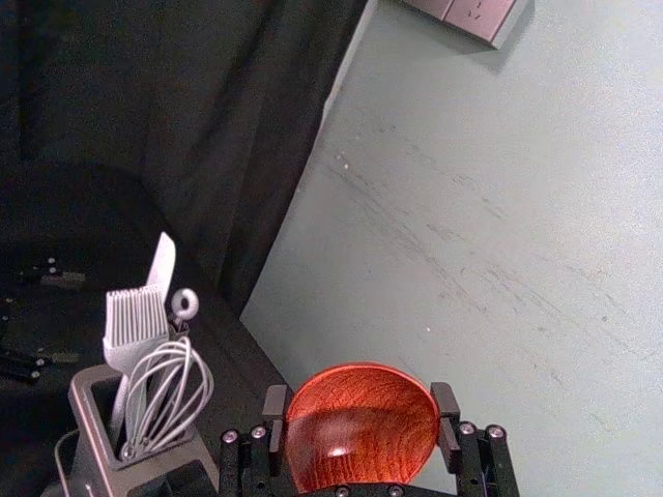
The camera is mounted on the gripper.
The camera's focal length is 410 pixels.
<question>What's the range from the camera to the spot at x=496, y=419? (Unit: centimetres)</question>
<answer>66.2 centimetres.</answer>
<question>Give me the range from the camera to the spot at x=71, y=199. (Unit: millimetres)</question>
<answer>Roughly 654 millimetres.</answer>
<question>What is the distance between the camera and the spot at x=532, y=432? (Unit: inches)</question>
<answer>24.6 inches.</answer>
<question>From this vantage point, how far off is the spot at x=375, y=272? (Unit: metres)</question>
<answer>The depth is 0.788 metres.</answer>
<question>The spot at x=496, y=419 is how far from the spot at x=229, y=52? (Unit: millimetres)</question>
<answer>Looks like 767 millimetres.</answer>
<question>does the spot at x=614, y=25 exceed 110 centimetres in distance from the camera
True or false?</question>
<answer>false</answer>
